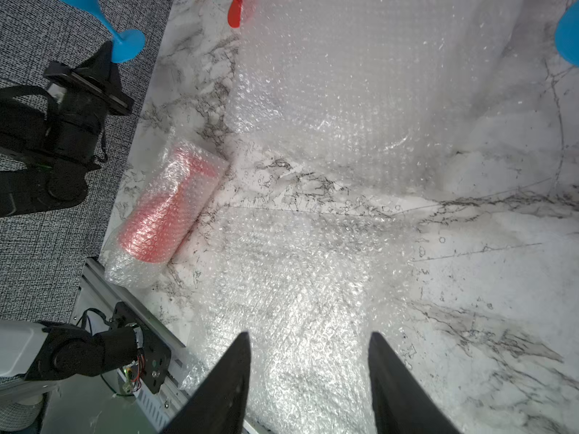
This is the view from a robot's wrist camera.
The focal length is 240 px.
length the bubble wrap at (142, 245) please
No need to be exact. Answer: approx. 258 millimetres
